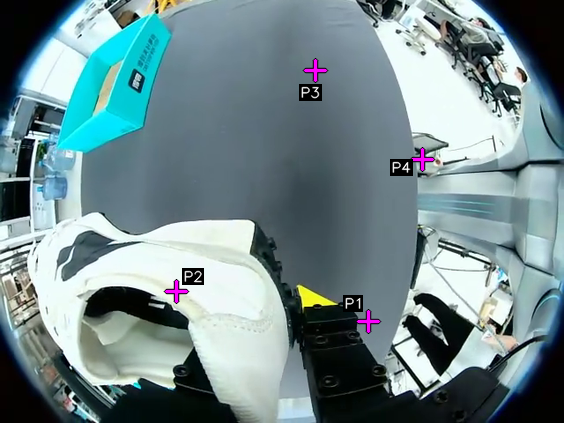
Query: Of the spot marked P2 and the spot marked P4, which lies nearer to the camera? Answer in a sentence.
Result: Of the spot marked P2 and the spot marked P4, the lower depth value goes to the spot marked P2.
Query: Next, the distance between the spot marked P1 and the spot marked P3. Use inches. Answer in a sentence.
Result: Measured point to point, the spot marked P1 and the spot marked P3 are 25.0 inches apart.
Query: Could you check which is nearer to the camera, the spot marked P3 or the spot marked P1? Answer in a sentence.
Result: Comparing the spot marked P3 with the spot marked P1, the nearer to the camera is the spot marked P3.
